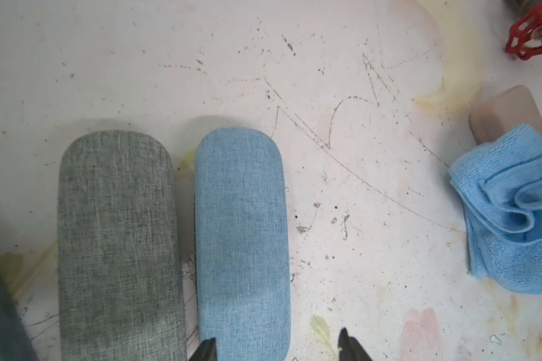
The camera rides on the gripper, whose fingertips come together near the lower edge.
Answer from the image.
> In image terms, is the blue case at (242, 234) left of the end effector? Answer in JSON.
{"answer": true}
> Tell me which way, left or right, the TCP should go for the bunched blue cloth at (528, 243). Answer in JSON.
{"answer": "right"}
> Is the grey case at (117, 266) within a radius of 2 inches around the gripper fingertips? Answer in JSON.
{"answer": false}
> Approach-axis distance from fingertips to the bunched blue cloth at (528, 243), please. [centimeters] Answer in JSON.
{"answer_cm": 12.8}
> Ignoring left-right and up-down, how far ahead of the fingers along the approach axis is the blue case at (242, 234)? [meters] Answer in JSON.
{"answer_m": 0.073}
